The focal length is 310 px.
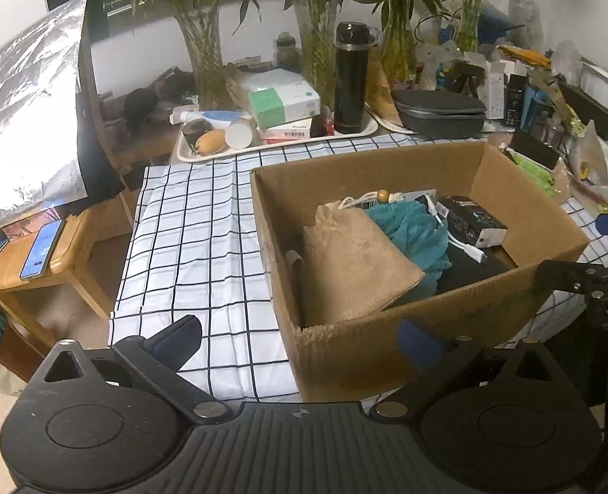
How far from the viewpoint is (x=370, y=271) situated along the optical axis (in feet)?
0.689

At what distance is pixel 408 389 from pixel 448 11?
1.442 meters

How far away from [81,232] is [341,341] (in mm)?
599

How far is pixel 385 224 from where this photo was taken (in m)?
0.249

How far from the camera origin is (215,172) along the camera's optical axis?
0.546 m

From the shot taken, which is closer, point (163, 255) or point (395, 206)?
point (395, 206)

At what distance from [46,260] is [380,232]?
597mm

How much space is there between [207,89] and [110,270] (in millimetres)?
774

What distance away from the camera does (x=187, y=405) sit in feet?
0.199

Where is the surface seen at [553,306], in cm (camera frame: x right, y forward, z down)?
(34.2, 30.9, 8.1)

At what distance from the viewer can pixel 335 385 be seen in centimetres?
19.6

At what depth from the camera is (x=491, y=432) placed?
0.047 m

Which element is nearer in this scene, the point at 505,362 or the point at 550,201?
the point at 505,362

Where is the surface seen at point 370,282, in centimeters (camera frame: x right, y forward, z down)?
(4.6, 20.6, 2.4)

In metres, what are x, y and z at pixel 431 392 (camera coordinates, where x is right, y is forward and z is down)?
(0.032, 0.065, 0.036)

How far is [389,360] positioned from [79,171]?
634 millimetres

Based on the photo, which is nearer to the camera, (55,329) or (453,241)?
(453,241)

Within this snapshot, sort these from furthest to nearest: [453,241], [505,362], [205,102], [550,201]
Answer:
[205,102] → [453,241] → [550,201] → [505,362]

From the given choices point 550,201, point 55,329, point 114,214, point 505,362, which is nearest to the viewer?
point 505,362

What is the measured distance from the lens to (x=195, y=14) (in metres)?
0.482

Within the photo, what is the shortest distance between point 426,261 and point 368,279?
0.261 feet

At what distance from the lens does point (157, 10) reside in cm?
80.4

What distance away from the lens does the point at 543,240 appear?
0.761 feet
